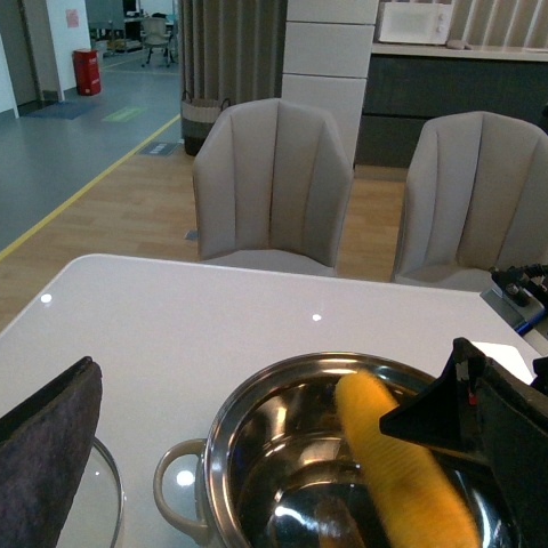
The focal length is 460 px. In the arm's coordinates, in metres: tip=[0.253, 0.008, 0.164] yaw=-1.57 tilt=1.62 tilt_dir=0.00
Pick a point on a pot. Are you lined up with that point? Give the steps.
Pot: pixel (276, 476)
Where the gripper would land, going straight down: below the image
Offset right in the image ≈ 0.030 m
Offset up in the image ≈ 0.197 m
Image right, in the arm's axes = (cos(yaw), sin(yaw)) = (cos(-1.57), sin(-1.57)) = (0.001, -1.000)
Image up, in the arm's axes = (-sin(yaw), cos(yaw)) = (1.000, 0.001)
Move = offset right · image right + offset up · image up = 0.030 · (0.001, -1.000) + 0.197 · (1.000, 0.001) = (0.197, -0.030) m
Target = tip + move = (0.253, 0.008) + (0.197, -0.030) = (0.450, -0.022) m
Distance to move = √(0.197² + (-0.030)²) = 0.199 m
Lined up (within 0.02 m)? 0.199 ≥ 0.02, so no
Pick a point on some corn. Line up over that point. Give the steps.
Corn: pixel (421, 513)
Where the gripper would land, going straight down: below the image
Offset right in the image ≈ 0.104 m
Offset up in the image ≈ 0.096 m
Image right, in the arm's axes = (cos(yaw), sin(yaw)) = (cos(-1.57), sin(-1.57)) = (0.001, -1.000)
Image up, in the arm's axes = (-sin(yaw), cos(yaw)) = (1.000, 0.001)
Move = offset right · image right + offset up · image up = 0.104 · (0.001, -1.000) + 0.096 · (1.000, 0.001) = (0.096, -0.104) m
Target = tip + move = (0.253, 0.008) + (0.096, -0.104) = (0.349, -0.096) m
Distance to move = √(0.096² + (-0.104)²) = 0.142 m
Lined up before the move (within 0.02 m)? 0.142 ≥ 0.02, so no
